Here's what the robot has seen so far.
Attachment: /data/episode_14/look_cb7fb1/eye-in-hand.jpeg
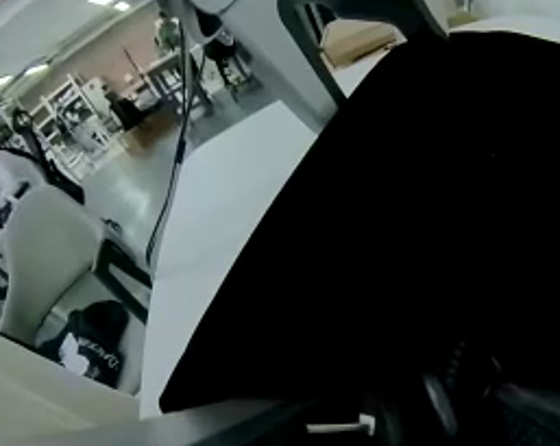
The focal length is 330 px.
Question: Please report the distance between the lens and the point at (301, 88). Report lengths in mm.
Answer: 156

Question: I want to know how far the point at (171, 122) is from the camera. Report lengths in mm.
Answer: 4595

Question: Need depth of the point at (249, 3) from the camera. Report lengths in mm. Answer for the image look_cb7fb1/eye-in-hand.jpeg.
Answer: 142

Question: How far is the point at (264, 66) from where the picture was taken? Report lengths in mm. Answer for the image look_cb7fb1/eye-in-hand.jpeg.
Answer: 154

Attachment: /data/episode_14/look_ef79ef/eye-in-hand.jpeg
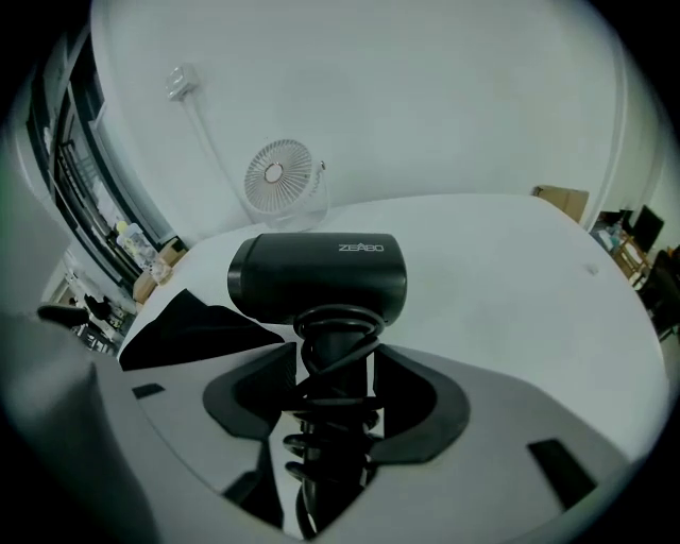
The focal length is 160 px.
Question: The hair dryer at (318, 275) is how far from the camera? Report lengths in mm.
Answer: 104

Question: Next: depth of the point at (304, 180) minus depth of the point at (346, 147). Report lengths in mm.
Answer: -97

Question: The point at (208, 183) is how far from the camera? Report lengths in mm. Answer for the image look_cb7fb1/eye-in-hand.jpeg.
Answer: 400

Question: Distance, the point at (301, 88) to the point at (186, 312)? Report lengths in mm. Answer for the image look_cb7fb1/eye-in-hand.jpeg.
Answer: 172

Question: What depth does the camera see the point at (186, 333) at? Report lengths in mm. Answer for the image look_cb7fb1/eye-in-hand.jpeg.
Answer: 228

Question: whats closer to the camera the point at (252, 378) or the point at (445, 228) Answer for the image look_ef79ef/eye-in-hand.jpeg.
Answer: point at (252, 378)

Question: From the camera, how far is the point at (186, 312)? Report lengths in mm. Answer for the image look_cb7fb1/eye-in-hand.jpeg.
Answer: 245

